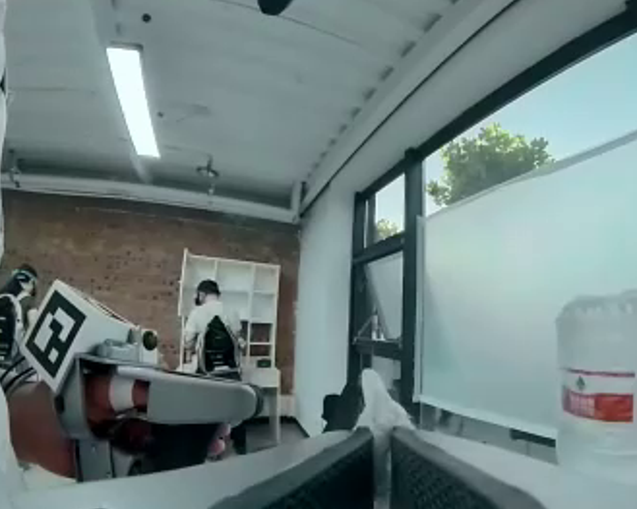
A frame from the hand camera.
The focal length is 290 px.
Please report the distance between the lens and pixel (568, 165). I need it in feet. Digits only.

3.2

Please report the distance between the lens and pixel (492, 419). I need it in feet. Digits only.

3.8

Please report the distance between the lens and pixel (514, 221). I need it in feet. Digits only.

4.1

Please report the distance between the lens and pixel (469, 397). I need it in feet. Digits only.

4.5

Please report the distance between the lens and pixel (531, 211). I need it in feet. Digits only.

3.8

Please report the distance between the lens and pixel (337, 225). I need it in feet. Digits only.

9.8

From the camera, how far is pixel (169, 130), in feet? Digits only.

8.7

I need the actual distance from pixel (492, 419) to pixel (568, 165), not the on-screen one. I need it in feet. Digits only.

4.3

